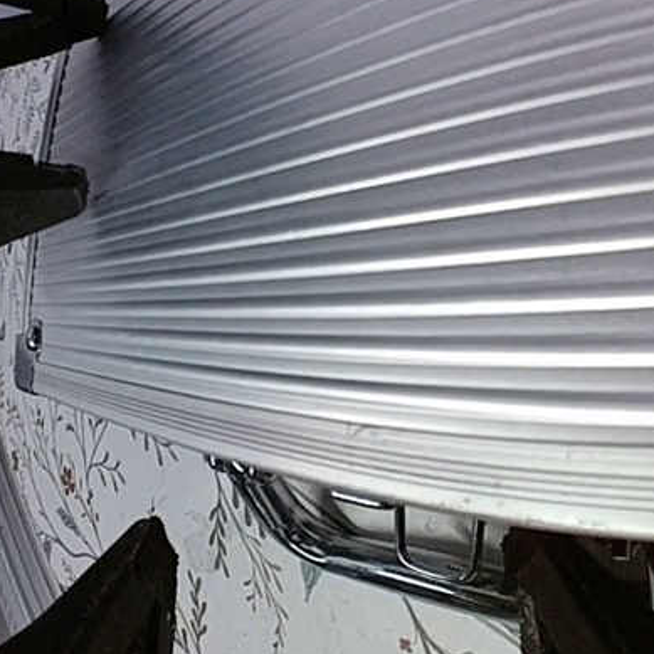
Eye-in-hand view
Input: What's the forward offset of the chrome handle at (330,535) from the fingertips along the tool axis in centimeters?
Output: 2.8cm.
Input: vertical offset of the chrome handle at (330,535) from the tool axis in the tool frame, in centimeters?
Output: Down 3.4cm.
